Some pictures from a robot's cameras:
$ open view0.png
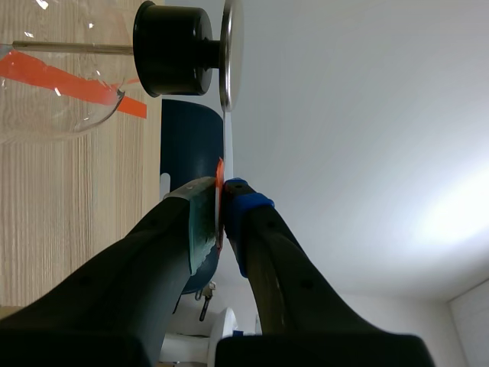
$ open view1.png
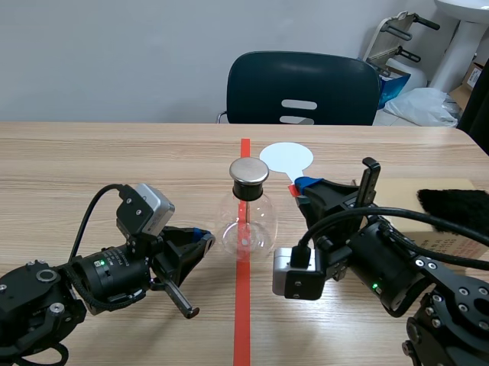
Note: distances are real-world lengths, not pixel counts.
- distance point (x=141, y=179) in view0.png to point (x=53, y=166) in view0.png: 0.193 metres.
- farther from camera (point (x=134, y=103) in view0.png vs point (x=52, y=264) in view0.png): Point (x=134, y=103) in view0.png.
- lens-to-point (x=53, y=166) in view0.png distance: 0.257 metres.
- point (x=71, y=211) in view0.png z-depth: 0.286 metres.
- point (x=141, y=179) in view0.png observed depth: 0.449 metres.
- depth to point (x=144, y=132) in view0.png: 0.449 metres.
